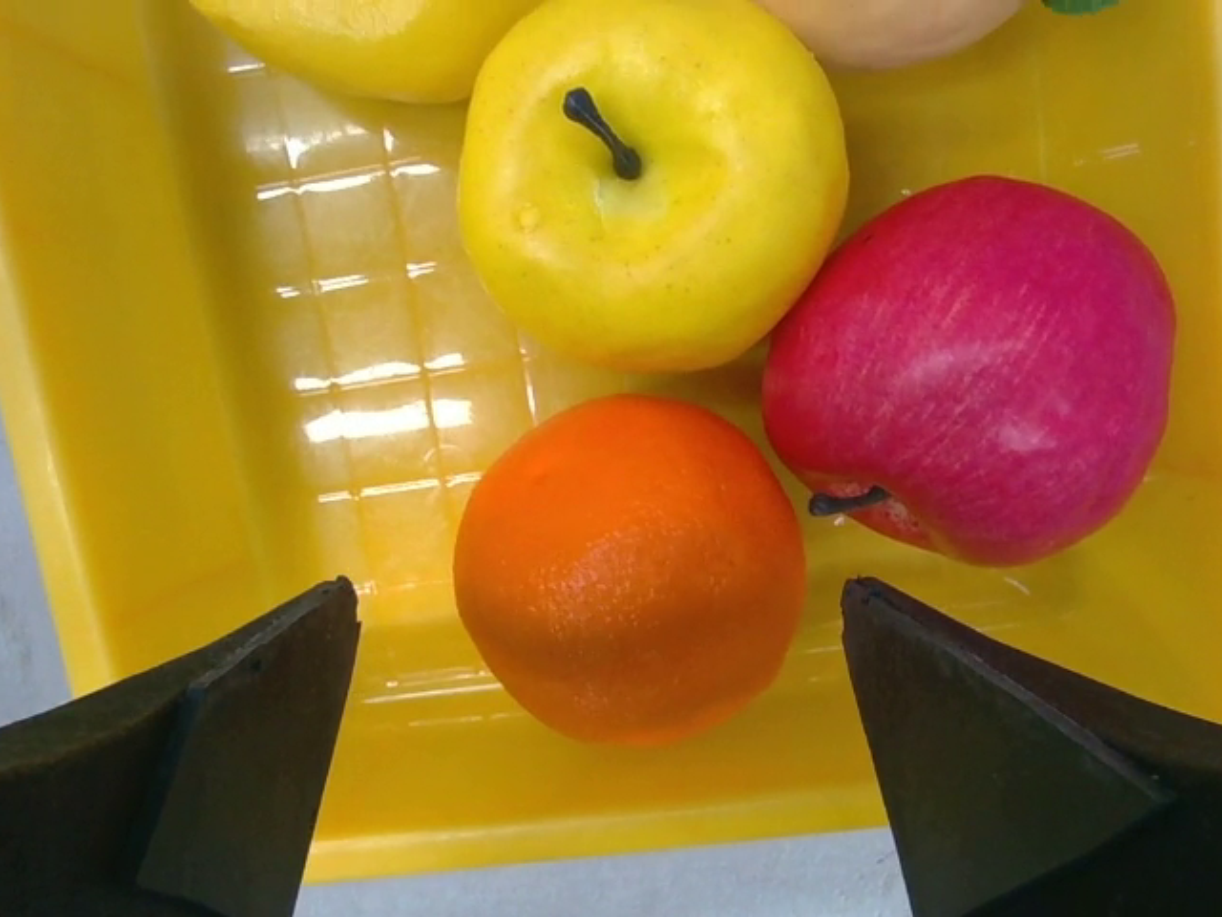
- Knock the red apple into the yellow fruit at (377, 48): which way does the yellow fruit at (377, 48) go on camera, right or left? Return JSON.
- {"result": "left"}
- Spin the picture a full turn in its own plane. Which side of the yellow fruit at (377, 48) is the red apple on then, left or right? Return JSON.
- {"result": "right"}
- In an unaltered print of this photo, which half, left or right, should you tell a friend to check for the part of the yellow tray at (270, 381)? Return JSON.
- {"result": "left"}
